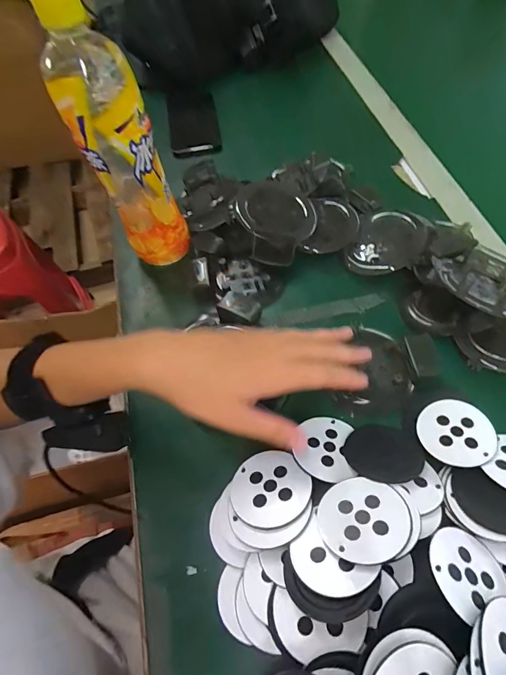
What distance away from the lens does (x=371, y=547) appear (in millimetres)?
214

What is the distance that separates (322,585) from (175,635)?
116mm

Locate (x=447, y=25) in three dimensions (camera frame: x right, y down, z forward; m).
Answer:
(0.565, -0.875, 1.101)

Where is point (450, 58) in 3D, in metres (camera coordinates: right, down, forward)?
(0.631, -0.862, 1.197)

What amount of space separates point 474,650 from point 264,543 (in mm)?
136

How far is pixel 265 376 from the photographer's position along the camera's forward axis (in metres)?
0.253

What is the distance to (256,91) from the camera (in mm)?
743

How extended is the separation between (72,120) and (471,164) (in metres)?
1.488

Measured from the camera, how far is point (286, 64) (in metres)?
0.749

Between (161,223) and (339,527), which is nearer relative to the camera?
(339,527)

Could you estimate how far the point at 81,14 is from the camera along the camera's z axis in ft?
0.971

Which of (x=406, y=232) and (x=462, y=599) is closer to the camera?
(x=462, y=599)

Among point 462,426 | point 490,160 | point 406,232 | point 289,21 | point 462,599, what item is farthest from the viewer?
point 490,160

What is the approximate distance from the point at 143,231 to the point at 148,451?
23.0 cm

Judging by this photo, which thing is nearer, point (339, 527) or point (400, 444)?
point (339, 527)

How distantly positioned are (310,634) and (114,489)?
0.426m

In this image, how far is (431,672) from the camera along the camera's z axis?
0.162 metres

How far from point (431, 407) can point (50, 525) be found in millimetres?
573

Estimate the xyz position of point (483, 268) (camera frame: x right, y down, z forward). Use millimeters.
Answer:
(219, -63, 332)

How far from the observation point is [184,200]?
490 mm

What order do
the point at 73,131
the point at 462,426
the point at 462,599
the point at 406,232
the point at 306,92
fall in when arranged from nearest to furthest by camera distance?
the point at 462,599, the point at 462,426, the point at 73,131, the point at 406,232, the point at 306,92

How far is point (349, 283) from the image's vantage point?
1.304 ft

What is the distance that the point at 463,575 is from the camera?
20.1 cm
